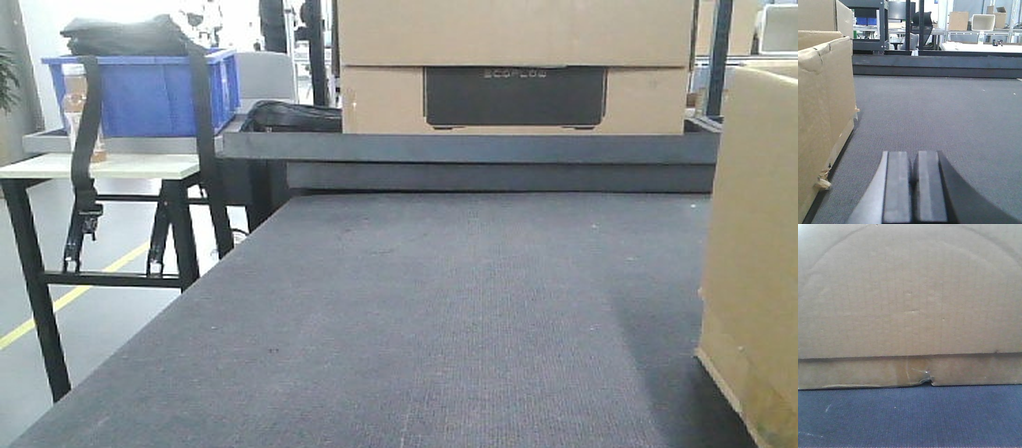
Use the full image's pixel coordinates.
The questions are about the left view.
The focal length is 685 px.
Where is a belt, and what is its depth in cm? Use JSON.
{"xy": [418, 334], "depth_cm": 55.9}
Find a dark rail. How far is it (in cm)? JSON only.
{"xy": [475, 145], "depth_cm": 101.0}
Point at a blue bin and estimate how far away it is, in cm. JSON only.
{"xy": [140, 89], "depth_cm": 152.4}
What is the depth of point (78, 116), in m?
1.47
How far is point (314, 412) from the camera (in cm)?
44.4
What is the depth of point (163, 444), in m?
0.41
